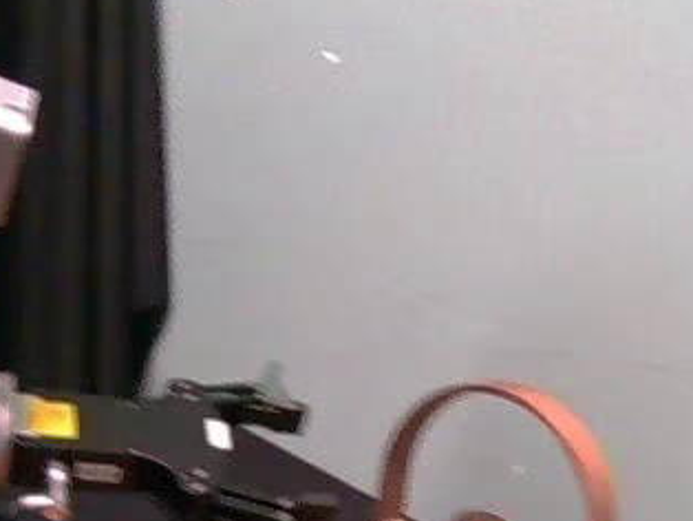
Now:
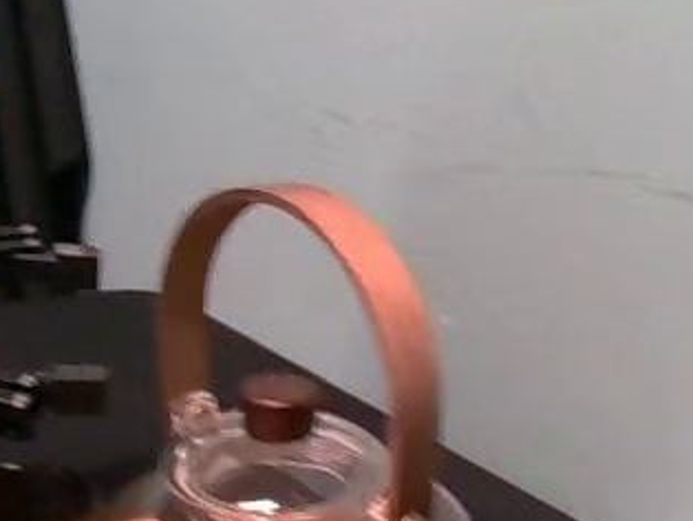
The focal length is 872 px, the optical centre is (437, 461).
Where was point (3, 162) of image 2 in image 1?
[95, 302]
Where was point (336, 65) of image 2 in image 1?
[436, 262]
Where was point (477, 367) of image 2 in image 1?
[546, 509]
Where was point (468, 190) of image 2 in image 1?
[549, 371]
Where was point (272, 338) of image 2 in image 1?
[344, 473]
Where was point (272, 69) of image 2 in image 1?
[373, 257]
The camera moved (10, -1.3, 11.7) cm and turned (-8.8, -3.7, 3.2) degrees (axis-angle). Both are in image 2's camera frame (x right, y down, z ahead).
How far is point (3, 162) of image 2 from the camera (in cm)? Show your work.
Match in image 1: (95, 302)
Lens distortion: small
With the camera's turn undone = (95, 302) rotated by (8.8, 3.7, -3.2) degrees = (135, 183)
Shift in x = 135 - 3 = 132 px
Pixels from centre = 135 - 437 = -302 px
Depth = (focal length * move right - pixels from centre * move ahead) / shift = (872 * 10 - (-302) * 11.7) / 132 = (8720 - (-3533.4)) / 132 = 12253.4 / 132 = 92.8 cm
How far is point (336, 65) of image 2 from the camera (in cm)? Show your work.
Match in image 1: (436, 262)
Lens distortion: small
With the camera's turn undone = (436, 262) rotated by (8.8, 3.7, -3.2) degrees = (478, 113)
Shift in x = 478 - 336 = 142 px
Pixels from centre = 478 - 437 = 41 px
Depth = (focal length * move right - pixels from centre * move ahead) / shift = (872 * 10 - 41 * 11.7) / 142 = (8720 - 479.7) / 142 = 8240.3 / 142 = 58.0 cm
